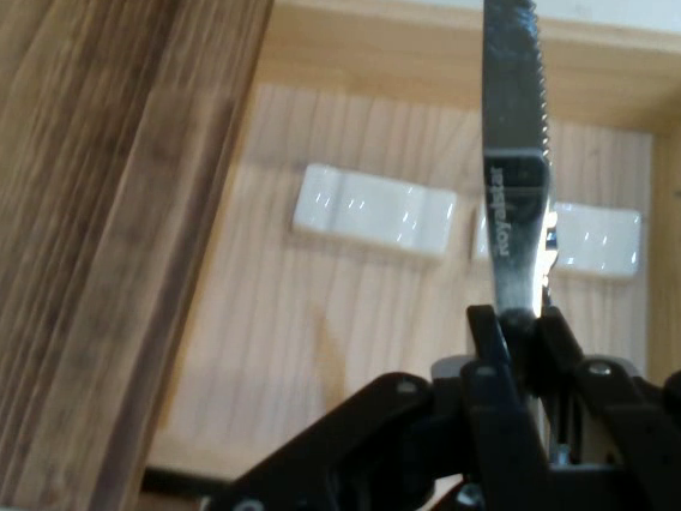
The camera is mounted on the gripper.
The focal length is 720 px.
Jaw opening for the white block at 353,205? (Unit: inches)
1.8 inches
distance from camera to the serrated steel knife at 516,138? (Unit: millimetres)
164 millimetres
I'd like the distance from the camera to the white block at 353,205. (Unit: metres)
0.481 metres
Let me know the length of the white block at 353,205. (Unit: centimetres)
10.2 centimetres
